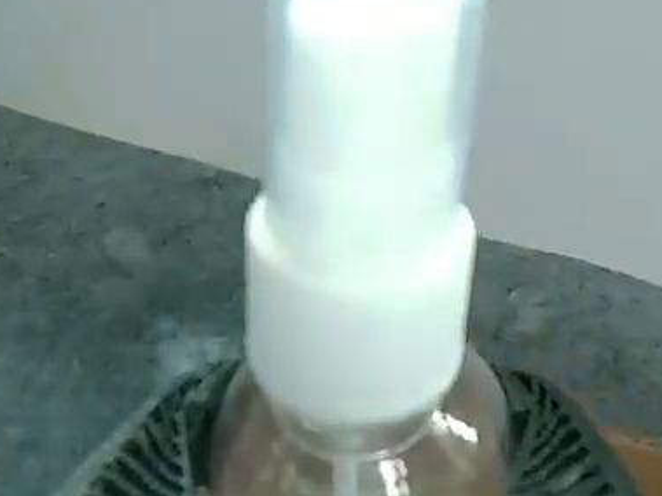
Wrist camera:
Q: camera distance: pixel (523, 250) less than the bottle seen at (358, 390)?
A: No.
Q: camera distance: pixel (173, 427) less than pixel (634, 20)?
A: Yes.
Q: camera distance: pixel (13, 114) less than pixel (189, 229)?
A: No.
Q: camera distance: pixel (336, 482) less than pixel (60, 336)?
A: Yes.
Q: Between the bottle seen at (358, 390) and pixel (189, 229), what's the distance (mm)?
A: 260 millimeters.
Q: I need the actual distance from pixel (634, 20) to pixel (13, 114), not the on-screen one. Measure in mm.
A: 297 millimeters.
Q: what's the real distance pixel (173, 427) to pixel (523, 250)
Measure in mm.
A: 248 millimeters.
